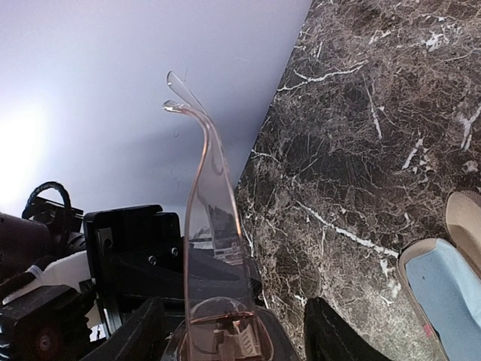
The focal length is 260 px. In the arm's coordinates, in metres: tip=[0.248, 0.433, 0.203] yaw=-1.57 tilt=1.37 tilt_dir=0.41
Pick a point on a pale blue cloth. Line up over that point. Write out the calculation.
Pale blue cloth: pixel (445, 283)
Spot straight below the gripper: (408, 306)
Offset right in the picture ≈ 0.023 m
Offset up in the picture ≈ 0.009 m
Picture right, in the arm's axes = (cos(yaw), sin(yaw)) = (cos(-1.57), sin(-1.57)) = (0.001, -1.000)
Picture up, in the arm's axes = (-sin(yaw), cos(yaw)) = (1.000, 0.001)
Move = offset right * picture right + offset up * picture up = 0.023 * (0.001, -1.000) + 0.009 * (1.000, 0.001) = (0.009, -0.023) m
Target = tip + move = (0.248, 0.433) + (0.009, -0.023) = (0.257, 0.410) m
Length of the move = sqrt(0.009^2 + (-0.023)^2) = 0.025 m
Already lined up (within 0.02 m)? 0.025 >= 0.02, so no
